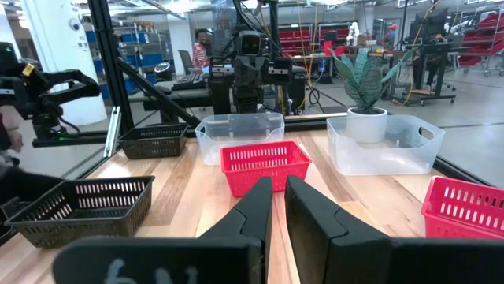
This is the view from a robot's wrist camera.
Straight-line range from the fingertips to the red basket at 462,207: 0.400 metres.
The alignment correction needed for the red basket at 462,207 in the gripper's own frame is 0.297 metres to the right and 0.161 metres down.
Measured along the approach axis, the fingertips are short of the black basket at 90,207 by 0.265 metres.
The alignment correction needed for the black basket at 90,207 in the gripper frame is 0.284 metres to the left and 0.197 metres down.
